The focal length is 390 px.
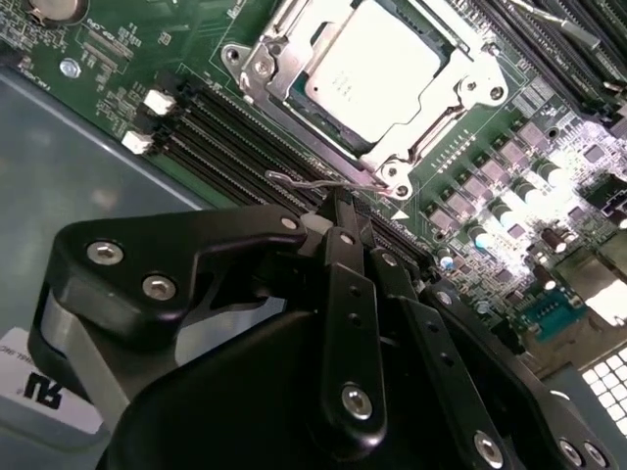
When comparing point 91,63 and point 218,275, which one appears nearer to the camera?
point 218,275

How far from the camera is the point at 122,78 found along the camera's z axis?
0.532 ft

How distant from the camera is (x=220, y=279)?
0.10 metres

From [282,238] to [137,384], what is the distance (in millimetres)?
53

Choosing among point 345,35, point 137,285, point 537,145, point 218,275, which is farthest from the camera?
point 537,145

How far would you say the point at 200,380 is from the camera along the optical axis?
64 millimetres

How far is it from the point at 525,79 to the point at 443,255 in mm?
84

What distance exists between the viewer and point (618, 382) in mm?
168

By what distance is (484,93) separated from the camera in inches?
6.15

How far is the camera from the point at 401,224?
0.19 metres

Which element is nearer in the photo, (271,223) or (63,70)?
(271,223)

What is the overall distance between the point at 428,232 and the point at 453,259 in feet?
0.07

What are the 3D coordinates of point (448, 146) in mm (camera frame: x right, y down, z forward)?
(60, -38, 170)

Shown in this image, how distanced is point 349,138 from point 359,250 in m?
0.07

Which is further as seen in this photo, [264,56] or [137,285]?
[264,56]

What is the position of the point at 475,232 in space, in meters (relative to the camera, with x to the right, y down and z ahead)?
(0.078, 0.000, 0.185)

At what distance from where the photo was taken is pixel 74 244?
0.07 m

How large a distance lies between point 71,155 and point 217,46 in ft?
0.27

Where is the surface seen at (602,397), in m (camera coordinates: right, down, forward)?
(0.128, 0.073, 0.169)

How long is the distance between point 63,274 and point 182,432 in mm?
36

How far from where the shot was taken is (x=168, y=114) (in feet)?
0.51

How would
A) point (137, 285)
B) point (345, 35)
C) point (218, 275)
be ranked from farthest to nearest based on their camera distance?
point (345, 35)
point (218, 275)
point (137, 285)

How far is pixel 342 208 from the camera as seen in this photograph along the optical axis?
0.14m
